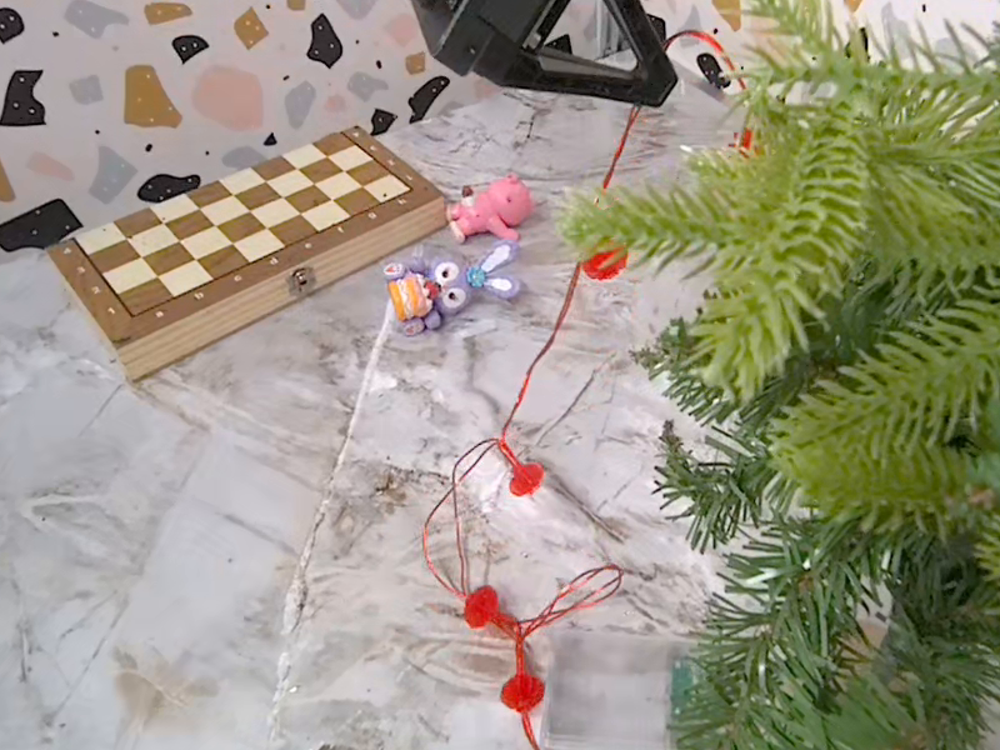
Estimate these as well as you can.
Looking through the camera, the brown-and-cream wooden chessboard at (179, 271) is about 55.9 centimetres away.
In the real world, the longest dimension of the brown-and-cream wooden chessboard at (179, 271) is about 23.3 centimetres.
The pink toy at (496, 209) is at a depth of 63.7 centimetres.
